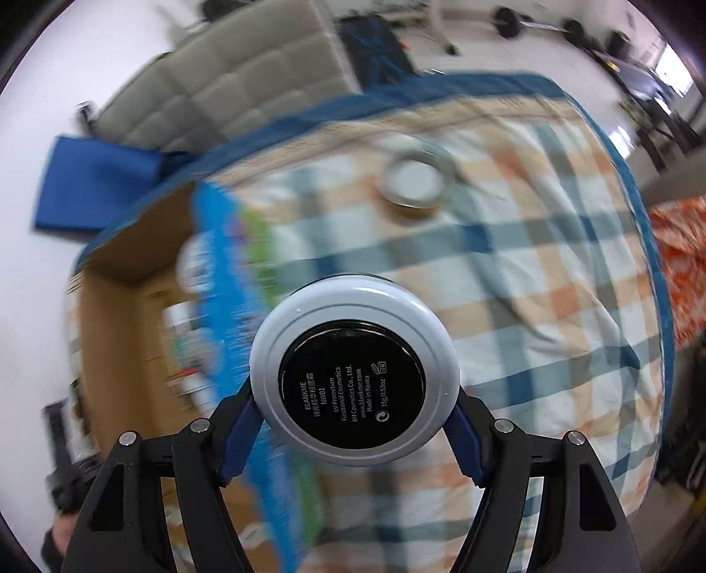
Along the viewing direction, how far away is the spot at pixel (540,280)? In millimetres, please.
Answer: Depth: 212 mm.
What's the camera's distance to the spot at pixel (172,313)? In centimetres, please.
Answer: Approximately 27.1 cm.
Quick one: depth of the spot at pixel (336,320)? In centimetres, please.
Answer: I'd estimate 8.4 cm.
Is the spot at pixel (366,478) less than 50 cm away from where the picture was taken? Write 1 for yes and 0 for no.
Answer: 1
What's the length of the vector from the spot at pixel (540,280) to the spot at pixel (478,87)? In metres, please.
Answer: It comes to 0.239 m.
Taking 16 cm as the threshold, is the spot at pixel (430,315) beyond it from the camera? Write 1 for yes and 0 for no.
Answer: 0
